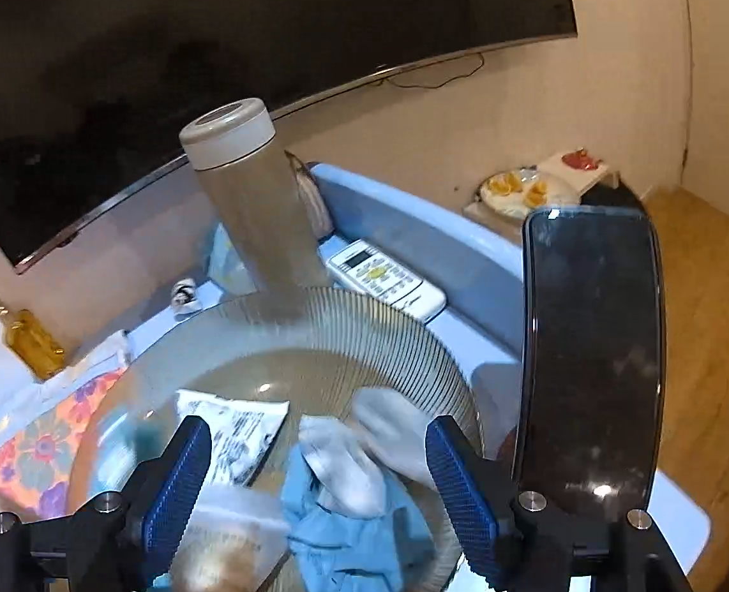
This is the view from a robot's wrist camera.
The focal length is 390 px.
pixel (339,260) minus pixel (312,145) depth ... -10.6 cm.
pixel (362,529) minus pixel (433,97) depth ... -40.9 cm.
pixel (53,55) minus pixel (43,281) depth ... -15.6 cm.
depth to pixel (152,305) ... 44.7 cm.
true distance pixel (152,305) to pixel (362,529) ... 39.5 cm.
